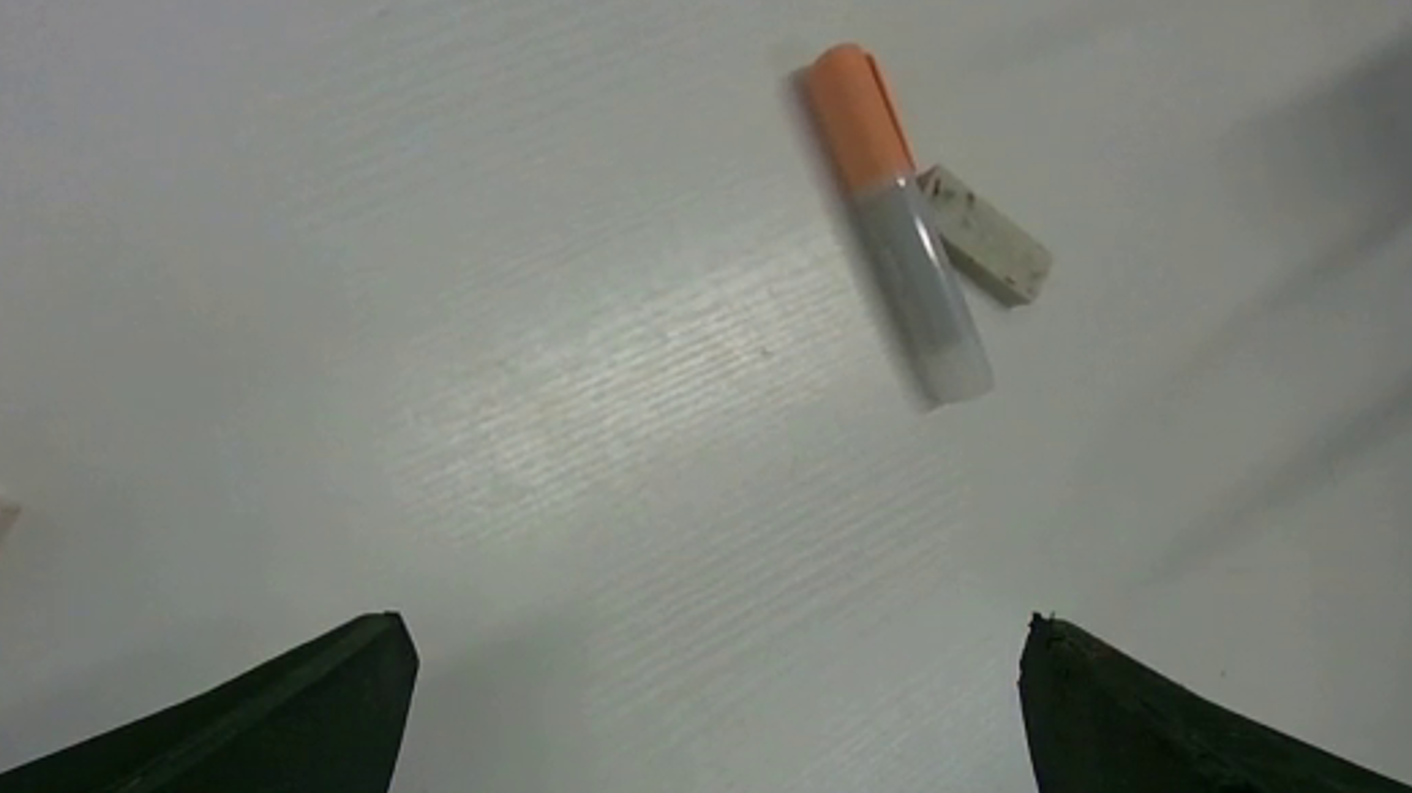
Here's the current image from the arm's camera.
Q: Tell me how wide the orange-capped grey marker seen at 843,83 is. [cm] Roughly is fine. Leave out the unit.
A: 2
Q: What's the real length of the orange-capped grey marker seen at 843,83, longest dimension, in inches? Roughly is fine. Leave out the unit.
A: 5
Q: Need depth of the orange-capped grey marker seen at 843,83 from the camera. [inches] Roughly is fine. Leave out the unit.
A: 13
